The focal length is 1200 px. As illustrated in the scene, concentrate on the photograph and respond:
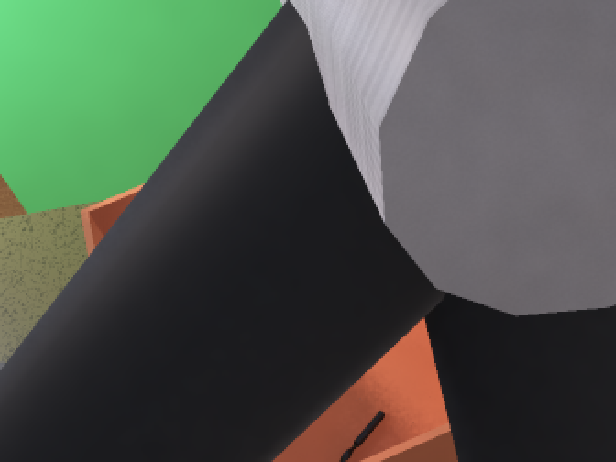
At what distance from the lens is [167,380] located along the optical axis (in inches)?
12.40

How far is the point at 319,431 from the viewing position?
0.988 meters

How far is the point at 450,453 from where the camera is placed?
2.693ft

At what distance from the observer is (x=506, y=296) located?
0.840 feet

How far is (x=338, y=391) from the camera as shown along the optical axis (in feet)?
1.087

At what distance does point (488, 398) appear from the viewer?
33.2 centimetres
